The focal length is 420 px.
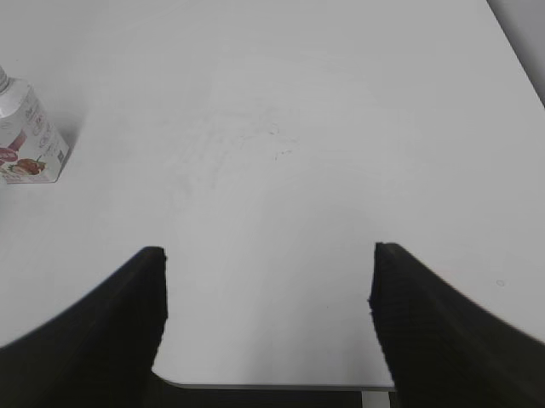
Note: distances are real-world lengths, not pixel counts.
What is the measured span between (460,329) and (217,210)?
0.35 m

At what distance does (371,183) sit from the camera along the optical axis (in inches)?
16.97

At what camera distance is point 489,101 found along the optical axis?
498mm

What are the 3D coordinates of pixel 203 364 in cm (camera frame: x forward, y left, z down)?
(33.0, 5.5, 13.8)

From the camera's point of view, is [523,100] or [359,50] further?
[359,50]

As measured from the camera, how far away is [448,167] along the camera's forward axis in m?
0.44

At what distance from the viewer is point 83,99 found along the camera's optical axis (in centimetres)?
52.4

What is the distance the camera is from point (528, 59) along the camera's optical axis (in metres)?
0.57

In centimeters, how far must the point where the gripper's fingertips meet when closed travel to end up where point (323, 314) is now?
24.7

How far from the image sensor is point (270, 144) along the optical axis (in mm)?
469

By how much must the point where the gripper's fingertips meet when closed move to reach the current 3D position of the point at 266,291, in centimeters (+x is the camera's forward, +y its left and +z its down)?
(24.3, 0.5, 6.5)

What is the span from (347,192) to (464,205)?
113 millimetres

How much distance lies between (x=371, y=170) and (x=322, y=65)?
0.599 ft

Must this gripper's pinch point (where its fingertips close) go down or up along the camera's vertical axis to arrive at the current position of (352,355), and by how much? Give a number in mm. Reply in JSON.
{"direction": "down", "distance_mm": 106}

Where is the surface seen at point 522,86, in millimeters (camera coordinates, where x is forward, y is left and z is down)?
(511, -301, -124)

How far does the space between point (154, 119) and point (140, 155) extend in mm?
58

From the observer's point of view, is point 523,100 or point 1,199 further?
point 523,100

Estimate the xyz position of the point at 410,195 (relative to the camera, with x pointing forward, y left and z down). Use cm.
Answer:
(42.1, -13.6, 0.7)

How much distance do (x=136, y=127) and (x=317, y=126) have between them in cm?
21.1

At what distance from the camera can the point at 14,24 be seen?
24.87 inches

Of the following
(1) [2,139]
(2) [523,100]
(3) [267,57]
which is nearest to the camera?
(1) [2,139]

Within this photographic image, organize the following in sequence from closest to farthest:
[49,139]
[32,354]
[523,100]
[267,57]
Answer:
1. [32,354]
2. [49,139]
3. [523,100]
4. [267,57]

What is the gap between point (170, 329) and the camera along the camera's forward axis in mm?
347

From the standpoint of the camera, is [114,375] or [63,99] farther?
[63,99]

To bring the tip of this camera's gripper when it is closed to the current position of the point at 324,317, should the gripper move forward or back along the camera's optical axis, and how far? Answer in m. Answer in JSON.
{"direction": "forward", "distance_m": 0.228}

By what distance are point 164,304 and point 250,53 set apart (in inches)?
19.74

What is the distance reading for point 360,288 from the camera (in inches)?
14.29
